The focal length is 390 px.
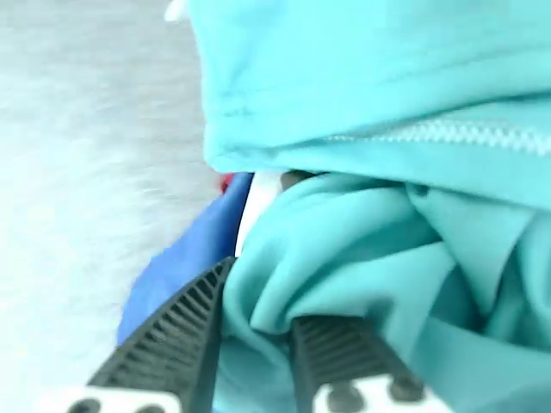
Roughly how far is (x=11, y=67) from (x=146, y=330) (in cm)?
34.5

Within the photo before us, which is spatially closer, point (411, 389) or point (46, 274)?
point (411, 389)

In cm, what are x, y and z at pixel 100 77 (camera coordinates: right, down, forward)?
(-14.3, -10.7, 32.1)

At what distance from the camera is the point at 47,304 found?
0.998ft

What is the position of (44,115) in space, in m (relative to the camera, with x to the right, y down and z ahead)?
(-0.191, -0.076, 0.325)

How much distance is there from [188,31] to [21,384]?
306mm

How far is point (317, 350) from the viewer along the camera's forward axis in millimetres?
91

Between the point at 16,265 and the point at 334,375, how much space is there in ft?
1.04

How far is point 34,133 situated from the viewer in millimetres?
324

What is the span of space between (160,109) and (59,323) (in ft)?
0.60

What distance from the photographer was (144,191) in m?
0.30

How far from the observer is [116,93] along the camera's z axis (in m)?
0.32

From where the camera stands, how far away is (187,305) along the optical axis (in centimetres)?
10.7

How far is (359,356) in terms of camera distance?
8.7 centimetres

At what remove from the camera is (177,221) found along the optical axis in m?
0.30

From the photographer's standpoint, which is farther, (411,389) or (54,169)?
(54,169)

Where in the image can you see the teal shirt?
(387,103)

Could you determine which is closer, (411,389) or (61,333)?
(411,389)
